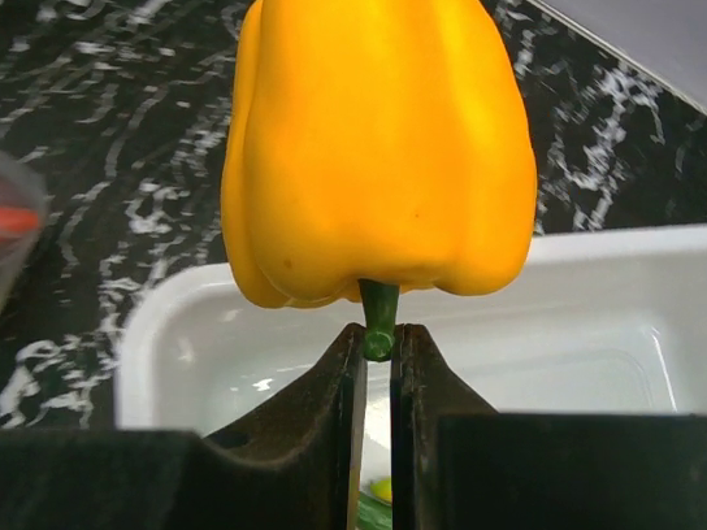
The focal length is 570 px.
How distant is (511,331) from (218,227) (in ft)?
0.77

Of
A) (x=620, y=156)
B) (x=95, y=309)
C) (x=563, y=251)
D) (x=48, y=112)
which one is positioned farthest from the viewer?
(x=620, y=156)

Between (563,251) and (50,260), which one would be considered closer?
(563,251)

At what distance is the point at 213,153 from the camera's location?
1.456ft

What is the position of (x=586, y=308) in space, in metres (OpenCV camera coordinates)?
(0.185, 0.035, 0.429)

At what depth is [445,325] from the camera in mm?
415

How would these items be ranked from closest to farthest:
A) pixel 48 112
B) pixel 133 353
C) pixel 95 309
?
pixel 133 353
pixel 95 309
pixel 48 112

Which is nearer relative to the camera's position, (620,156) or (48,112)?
(48,112)

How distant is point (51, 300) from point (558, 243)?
330mm

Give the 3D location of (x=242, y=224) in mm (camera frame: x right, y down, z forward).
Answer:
(-23, -9, 123)

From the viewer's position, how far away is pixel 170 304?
266 mm

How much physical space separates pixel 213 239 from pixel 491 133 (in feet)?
1.10

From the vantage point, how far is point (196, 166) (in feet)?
1.44

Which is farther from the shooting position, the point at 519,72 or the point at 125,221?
the point at 519,72

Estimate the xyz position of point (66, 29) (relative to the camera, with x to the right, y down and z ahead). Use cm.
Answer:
(-21.8, -18.1, 45.5)

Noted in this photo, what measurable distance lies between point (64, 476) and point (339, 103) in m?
0.09

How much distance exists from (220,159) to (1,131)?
0.489 ft

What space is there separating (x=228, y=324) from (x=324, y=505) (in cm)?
22.6

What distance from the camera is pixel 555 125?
0.50 m

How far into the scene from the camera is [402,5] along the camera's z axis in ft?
0.37

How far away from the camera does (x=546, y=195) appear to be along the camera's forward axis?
479 mm

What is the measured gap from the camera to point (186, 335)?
10.77 inches

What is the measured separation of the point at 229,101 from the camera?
1.503ft
